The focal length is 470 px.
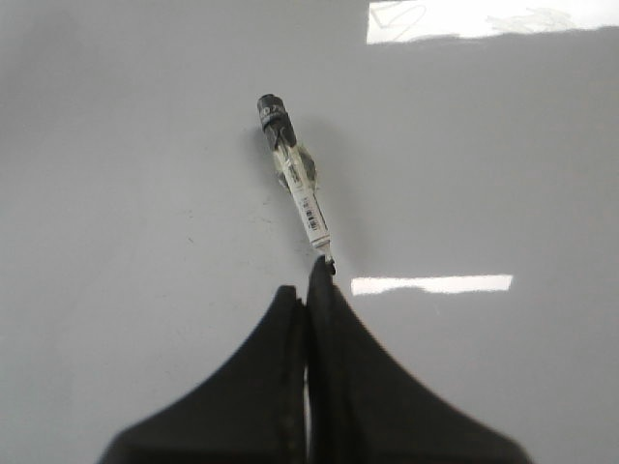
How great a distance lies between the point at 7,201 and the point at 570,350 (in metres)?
0.42

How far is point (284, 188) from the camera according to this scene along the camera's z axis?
14.10 inches

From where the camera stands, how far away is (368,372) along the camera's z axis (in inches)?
3.13

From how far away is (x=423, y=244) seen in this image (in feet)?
1.14

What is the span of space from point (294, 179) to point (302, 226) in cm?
7.3

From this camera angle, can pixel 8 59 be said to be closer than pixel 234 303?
No

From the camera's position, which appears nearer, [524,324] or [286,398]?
[286,398]

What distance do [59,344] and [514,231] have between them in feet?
1.10

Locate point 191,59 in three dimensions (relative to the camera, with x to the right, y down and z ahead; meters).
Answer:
(-0.095, -0.121, 0.383)

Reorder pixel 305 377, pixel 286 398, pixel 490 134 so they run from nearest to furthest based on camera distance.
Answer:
pixel 286 398, pixel 305 377, pixel 490 134

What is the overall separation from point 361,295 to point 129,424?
0.590 ft

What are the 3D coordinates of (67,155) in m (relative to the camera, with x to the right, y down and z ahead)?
(-0.187, -0.042, 0.367)

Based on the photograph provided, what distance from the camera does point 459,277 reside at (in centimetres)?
34.1

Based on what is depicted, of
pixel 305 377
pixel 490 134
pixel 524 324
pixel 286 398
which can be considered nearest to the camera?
pixel 286 398

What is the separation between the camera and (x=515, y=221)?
0.35 m

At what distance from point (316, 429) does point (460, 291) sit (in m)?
0.27

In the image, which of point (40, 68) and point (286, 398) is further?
point (40, 68)

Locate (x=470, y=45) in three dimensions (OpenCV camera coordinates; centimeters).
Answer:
(12.8, -13.1, 38.1)

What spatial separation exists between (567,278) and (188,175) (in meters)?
0.29

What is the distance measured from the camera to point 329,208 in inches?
13.92

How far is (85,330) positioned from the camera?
338mm

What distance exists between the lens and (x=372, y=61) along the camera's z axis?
14.93 inches

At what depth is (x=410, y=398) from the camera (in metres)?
0.07
